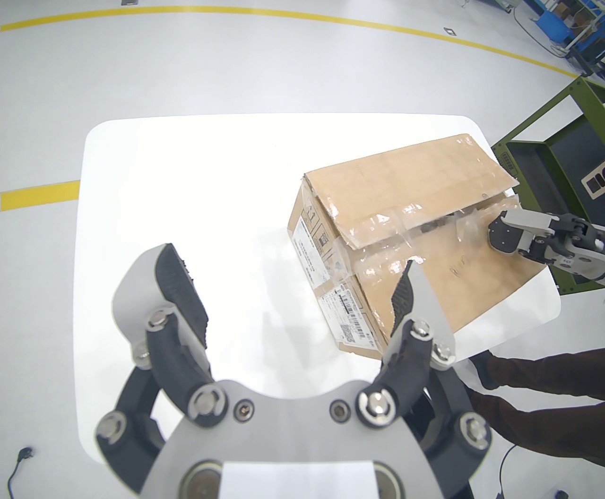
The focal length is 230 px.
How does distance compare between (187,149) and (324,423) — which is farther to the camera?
(187,149)

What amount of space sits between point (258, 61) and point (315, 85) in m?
0.42

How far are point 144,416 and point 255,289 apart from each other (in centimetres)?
30.8

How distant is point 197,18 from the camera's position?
59.15 inches

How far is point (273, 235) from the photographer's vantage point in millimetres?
416

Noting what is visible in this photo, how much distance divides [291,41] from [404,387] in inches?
88.11

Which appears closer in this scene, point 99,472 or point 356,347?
point 356,347

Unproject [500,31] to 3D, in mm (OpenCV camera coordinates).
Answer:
(2808, -2999, 2610)

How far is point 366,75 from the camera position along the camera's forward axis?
1645 millimetres

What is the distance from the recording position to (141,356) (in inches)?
3.01

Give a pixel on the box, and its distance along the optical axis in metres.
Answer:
(426,213), 0.273 metres

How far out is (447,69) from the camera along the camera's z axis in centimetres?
192.5

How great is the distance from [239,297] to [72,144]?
1.35 metres

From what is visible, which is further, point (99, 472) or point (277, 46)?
point (277, 46)

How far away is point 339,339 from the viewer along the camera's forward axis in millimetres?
344

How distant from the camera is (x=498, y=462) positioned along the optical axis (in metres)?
0.94

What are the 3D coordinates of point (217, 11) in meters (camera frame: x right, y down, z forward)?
(-0.577, -1.823, 1.565)

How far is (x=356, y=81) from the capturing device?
1.59 m
